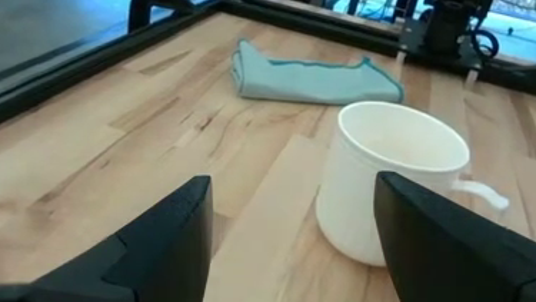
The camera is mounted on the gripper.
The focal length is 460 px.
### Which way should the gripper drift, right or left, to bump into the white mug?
right

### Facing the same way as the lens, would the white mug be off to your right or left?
right

